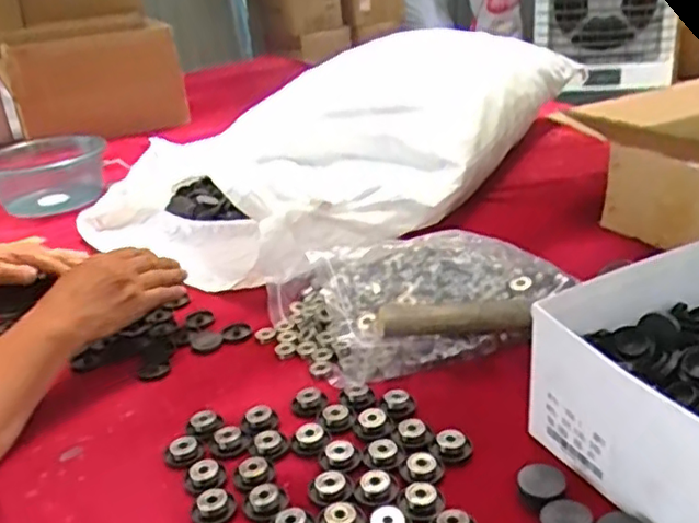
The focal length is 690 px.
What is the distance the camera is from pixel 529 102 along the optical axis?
123.4 centimetres

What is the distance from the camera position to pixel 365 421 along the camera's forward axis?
0.583 meters

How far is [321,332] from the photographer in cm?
71.7

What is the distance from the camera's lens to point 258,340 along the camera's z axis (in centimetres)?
73.4

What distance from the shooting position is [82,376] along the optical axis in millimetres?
690

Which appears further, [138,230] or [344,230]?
[138,230]

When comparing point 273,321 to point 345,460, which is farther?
point 273,321

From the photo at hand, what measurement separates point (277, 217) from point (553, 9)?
7.381ft

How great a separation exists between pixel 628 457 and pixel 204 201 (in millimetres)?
769

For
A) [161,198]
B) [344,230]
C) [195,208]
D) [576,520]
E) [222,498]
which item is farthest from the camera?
[161,198]

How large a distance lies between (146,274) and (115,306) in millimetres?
47

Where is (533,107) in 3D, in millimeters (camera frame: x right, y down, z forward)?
(334, -280, 1254)

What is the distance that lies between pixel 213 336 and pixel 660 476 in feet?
1.542

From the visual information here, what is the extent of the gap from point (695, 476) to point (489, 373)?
0.260 m

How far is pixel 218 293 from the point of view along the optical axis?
0.847m

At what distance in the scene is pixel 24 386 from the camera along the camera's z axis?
0.598 meters

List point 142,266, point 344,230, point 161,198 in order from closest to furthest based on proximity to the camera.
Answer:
point 142,266 → point 344,230 → point 161,198

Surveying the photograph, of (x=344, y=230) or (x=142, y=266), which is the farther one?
(x=344, y=230)

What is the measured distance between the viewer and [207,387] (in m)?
0.665

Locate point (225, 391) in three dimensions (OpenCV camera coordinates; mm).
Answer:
(-119, 124, 661)

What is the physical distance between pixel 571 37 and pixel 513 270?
2288mm

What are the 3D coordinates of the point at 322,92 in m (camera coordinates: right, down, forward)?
(-0.051, -0.324, 1.321)

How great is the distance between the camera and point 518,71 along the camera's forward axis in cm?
123.5
